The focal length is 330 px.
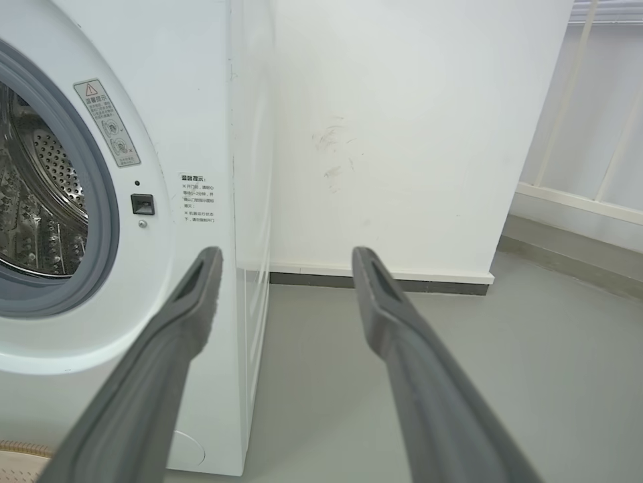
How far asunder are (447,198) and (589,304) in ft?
1.976

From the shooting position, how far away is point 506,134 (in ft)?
3.017

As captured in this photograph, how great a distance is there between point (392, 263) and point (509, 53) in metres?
0.621

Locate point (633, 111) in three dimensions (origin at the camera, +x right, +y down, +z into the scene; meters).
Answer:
(1.092, -0.457, 1.224)

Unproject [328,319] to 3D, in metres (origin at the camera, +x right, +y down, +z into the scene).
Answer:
(0.019, 0.223, 0.952)

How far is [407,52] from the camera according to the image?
0.822 m

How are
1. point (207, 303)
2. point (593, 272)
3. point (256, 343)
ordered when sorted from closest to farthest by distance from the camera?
point (207, 303) < point (256, 343) < point (593, 272)

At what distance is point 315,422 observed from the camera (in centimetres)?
66.0

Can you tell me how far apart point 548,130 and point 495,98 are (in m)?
0.723

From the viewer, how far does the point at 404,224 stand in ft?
3.310

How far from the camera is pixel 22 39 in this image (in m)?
0.253

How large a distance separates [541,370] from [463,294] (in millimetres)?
318

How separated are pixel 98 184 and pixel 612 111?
1658 millimetres

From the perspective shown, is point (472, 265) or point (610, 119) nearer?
point (472, 265)

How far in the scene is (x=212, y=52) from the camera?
0.257 meters

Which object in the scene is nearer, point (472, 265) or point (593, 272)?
point (472, 265)

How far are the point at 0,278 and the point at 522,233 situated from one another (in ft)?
5.472

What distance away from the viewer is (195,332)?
8.1 cm

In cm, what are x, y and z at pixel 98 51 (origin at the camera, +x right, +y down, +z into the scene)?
(-18.6, -16.0, 25.1)

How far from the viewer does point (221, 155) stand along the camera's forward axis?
0.961ft

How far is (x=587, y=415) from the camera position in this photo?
732 mm

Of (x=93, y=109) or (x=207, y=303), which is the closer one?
(x=207, y=303)

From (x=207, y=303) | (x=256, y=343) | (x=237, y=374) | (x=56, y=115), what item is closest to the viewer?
(x=207, y=303)
